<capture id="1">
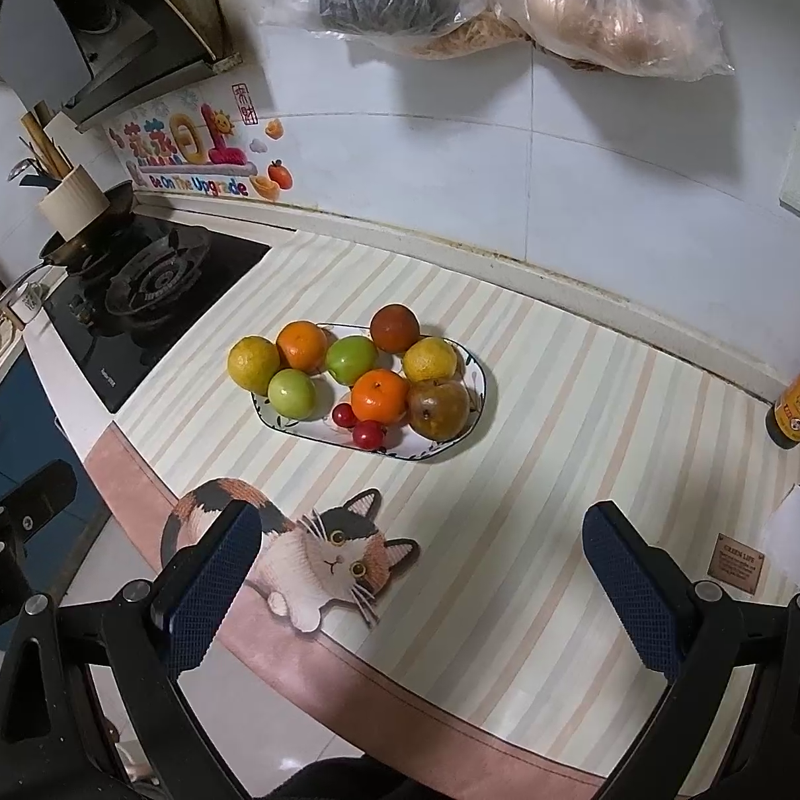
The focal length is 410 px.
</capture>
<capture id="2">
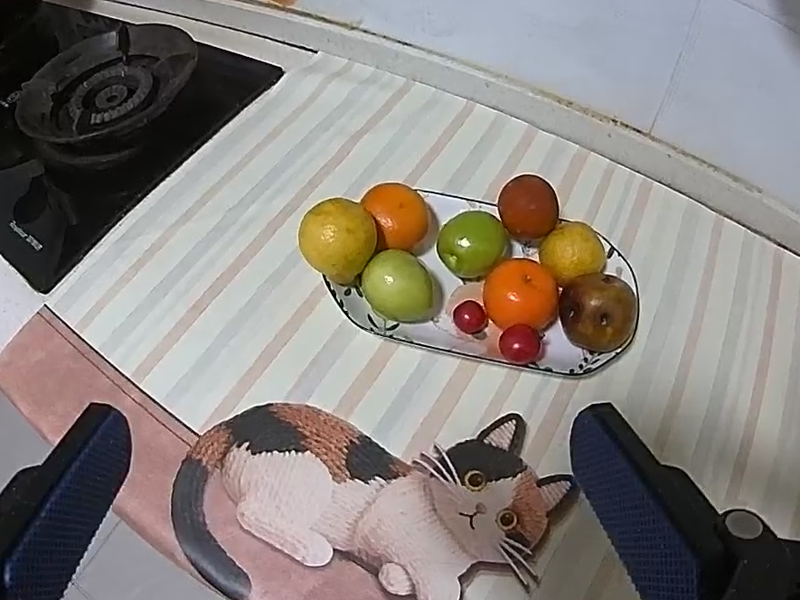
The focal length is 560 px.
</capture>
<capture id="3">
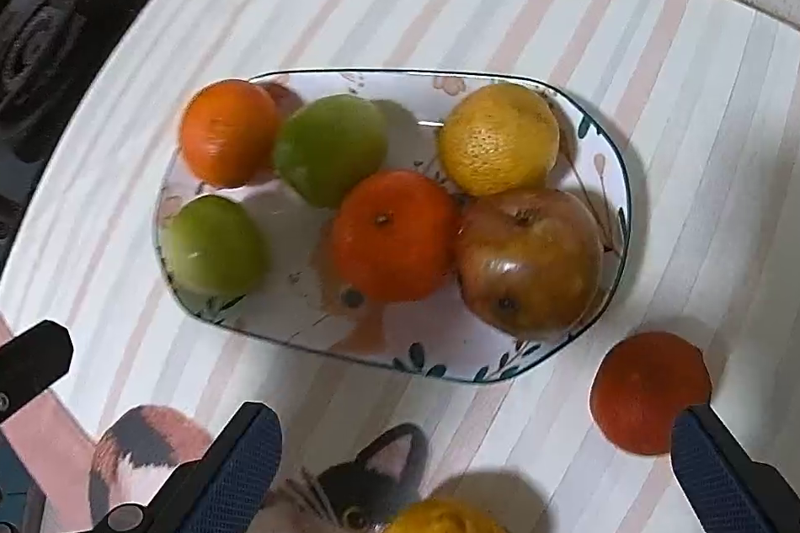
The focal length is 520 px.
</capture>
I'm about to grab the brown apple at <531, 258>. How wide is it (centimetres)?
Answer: 5.8 cm
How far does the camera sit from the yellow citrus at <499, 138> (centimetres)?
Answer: 22.4 cm
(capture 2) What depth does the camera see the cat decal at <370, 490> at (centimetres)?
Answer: 38.1 cm
